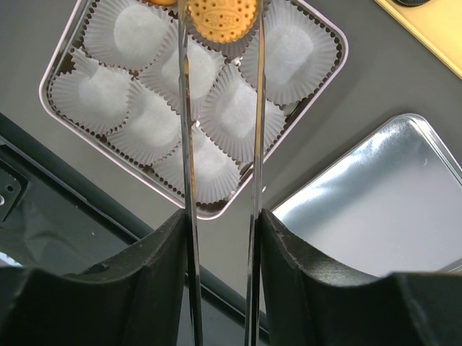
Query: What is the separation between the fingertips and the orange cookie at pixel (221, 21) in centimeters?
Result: about 16.5 cm
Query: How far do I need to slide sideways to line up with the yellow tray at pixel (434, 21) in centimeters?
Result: right: 17.2 cm
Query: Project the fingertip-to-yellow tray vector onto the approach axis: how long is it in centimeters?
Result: about 16.5 cm
